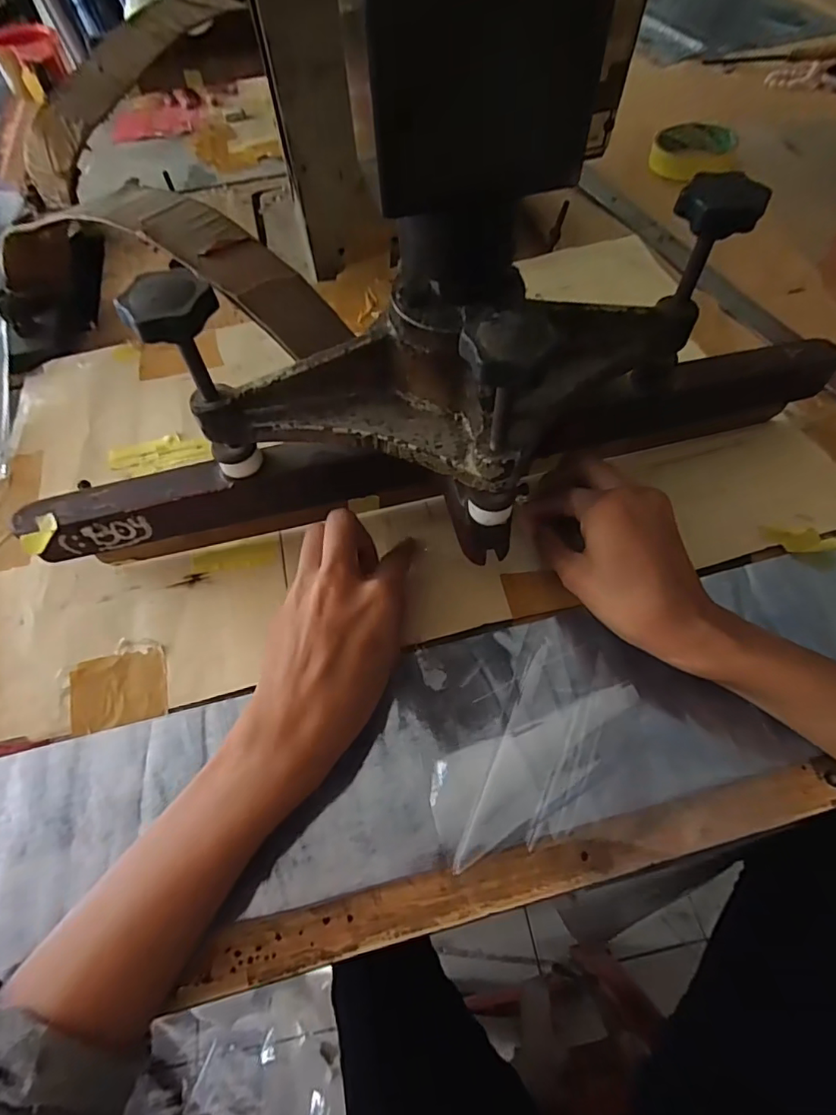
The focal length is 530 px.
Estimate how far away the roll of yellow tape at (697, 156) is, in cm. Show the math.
Edges: (648, 166), (737, 140)
True size ≈ 10.1 cm
Size in the image = sqrt((737 - 648)^2 + (166 - 140)^2) = 93 px
Depth = focal length * true size / size in the image = 530 * 10.1 / 93 = 57.6 cm
